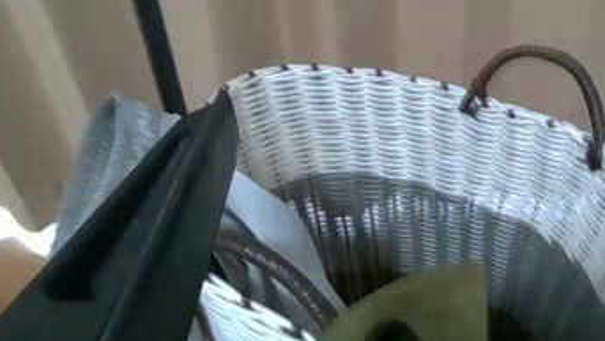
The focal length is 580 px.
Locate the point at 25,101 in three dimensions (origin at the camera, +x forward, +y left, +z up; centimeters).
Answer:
(90.2, 39.1, 10.1)

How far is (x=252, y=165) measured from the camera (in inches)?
24.80

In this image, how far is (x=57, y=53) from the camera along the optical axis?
86.5 centimetres

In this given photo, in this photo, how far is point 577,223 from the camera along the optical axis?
490mm

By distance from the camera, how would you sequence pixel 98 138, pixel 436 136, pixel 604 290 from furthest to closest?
pixel 436 136, pixel 604 290, pixel 98 138

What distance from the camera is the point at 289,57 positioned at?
2.824ft

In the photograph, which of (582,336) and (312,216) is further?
(312,216)

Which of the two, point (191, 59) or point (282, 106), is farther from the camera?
point (191, 59)

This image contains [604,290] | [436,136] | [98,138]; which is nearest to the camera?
[98,138]

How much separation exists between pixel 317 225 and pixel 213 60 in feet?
1.031

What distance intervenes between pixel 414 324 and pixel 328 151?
409mm

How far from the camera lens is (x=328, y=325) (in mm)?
295

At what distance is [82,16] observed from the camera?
0.822 m

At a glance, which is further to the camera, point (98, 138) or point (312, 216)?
point (312, 216)

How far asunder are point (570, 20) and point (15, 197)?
93.5 centimetres

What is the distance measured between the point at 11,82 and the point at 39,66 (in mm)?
44

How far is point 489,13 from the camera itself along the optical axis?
2.742ft

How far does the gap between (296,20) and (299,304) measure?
58.8 centimetres

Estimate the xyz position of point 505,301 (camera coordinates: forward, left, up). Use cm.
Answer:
(62.4, -22.6, -14.7)

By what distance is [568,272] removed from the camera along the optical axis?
1.701 feet

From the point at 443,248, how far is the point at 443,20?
1.208 ft

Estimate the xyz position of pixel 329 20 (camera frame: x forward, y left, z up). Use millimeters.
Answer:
(831, -40, 218)

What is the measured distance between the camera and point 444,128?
1.895 ft
